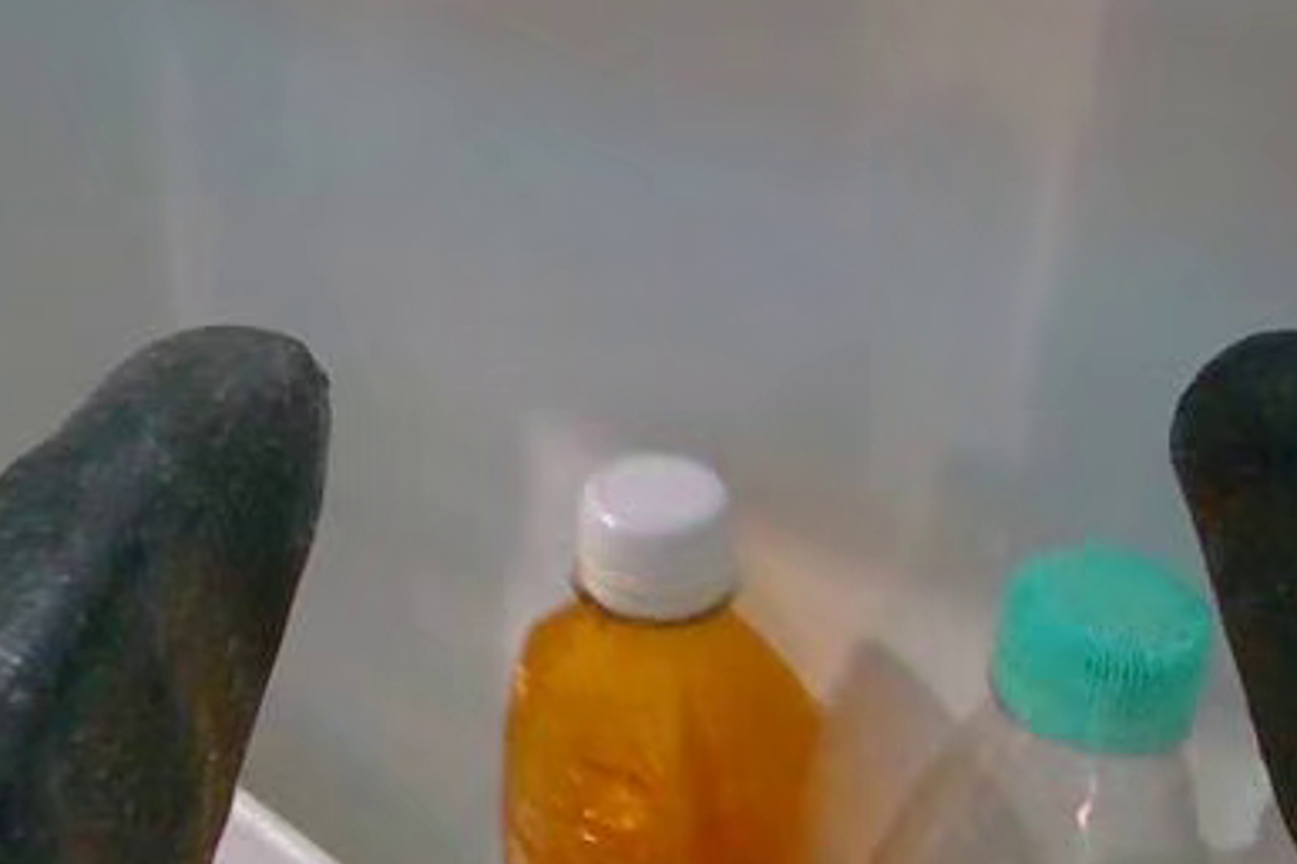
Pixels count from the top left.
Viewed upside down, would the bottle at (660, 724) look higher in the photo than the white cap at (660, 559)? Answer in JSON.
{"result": "yes"}

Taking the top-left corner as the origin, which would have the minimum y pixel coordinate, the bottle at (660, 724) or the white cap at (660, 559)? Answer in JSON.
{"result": "the white cap"}

